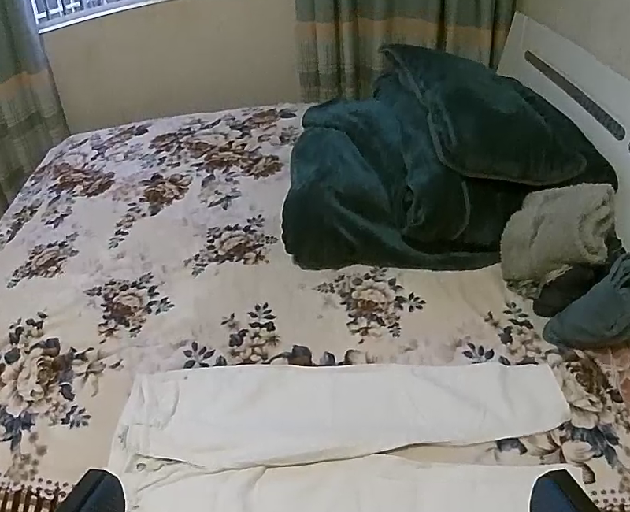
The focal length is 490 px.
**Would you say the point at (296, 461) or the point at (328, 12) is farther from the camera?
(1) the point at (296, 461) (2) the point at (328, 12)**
2

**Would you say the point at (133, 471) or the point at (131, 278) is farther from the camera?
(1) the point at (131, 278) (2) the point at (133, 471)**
1

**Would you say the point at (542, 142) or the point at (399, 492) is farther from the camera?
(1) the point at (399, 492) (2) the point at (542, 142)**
2

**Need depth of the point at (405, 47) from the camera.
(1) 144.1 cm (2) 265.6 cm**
1

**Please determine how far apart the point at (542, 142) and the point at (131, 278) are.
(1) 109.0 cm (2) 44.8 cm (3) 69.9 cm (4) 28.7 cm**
1

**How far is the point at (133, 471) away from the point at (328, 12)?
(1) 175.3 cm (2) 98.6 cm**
1

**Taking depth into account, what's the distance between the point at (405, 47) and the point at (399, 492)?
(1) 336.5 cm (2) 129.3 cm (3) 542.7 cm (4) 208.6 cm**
2

